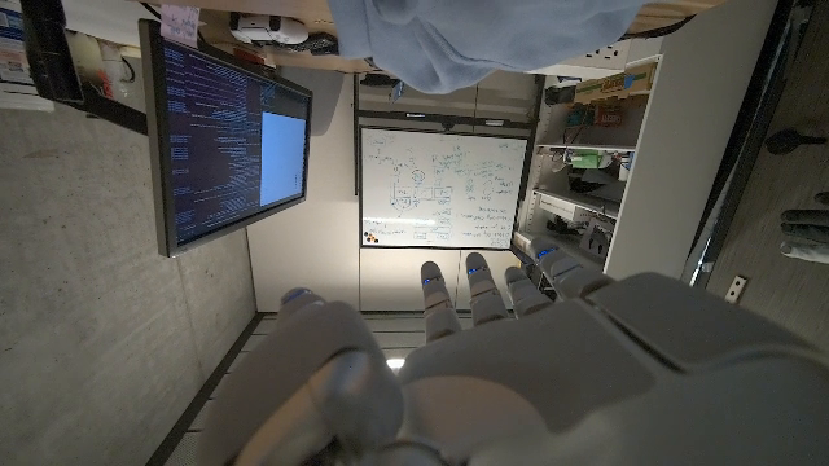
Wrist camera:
Work out which of the blue cloth and the whiteboard is closer to the camera. The blue cloth
I'm curious how long the whiteboard is. 112.8 cm
